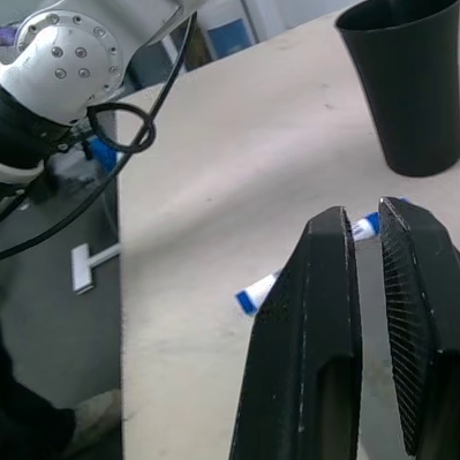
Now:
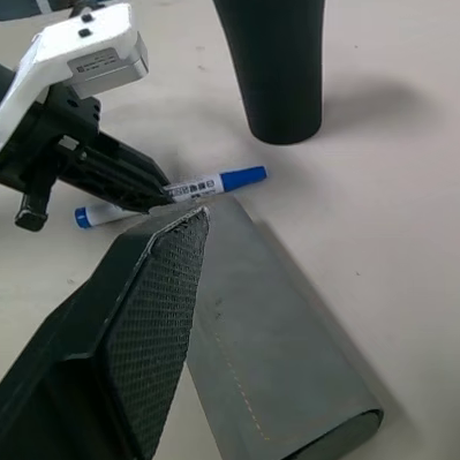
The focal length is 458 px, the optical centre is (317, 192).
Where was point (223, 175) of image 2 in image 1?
[369, 218]
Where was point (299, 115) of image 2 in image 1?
[439, 143]
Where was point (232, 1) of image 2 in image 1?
[363, 36]
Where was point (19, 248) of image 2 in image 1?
[180, 300]
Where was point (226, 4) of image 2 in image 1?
[356, 40]
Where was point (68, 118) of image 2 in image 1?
moved
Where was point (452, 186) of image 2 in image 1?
out of view
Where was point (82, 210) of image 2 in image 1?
moved
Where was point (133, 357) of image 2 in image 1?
on the gripper
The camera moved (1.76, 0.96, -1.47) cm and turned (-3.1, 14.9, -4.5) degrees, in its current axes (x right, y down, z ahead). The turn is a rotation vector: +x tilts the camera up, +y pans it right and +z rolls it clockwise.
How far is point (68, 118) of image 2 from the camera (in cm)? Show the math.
Same point in image 1: it moved, so can't triangulate
Estimated depth ~ 24.5 cm
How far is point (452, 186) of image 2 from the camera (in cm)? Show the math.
Same point in image 1: out of view, so can't triangulate
Estimated depth ~ 30.0 cm
